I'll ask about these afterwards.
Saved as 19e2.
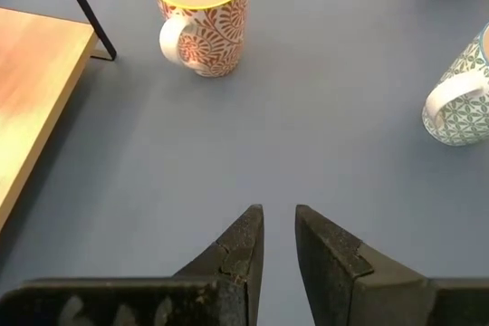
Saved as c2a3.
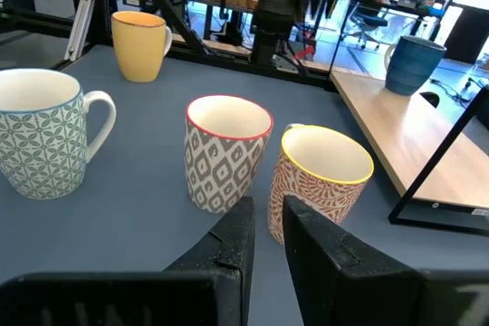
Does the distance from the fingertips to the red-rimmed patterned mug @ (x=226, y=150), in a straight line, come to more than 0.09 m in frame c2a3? Yes
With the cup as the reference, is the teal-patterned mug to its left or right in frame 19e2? Right
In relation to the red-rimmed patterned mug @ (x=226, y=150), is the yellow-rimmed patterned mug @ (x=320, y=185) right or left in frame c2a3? Right
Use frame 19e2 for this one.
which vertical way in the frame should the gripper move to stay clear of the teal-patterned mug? Down
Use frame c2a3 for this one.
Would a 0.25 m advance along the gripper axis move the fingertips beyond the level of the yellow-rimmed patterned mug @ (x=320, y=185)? Yes
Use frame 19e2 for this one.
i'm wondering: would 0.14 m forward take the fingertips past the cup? No
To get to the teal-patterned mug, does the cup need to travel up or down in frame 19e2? Down
